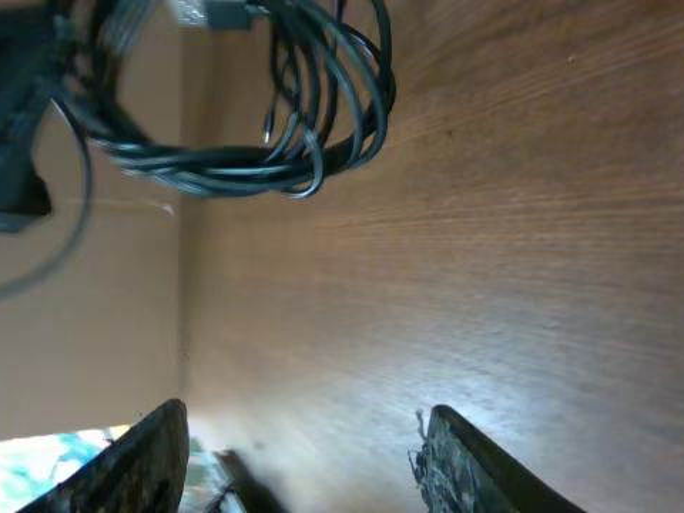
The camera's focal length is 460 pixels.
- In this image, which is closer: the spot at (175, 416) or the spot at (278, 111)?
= spot at (175, 416)
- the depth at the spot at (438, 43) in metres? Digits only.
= 0.228
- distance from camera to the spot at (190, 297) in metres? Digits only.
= 0.769
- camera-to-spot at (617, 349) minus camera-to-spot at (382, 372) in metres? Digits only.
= -0.116
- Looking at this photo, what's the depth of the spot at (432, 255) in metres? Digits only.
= 0.233
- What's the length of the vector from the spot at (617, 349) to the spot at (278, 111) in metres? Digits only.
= 0.342
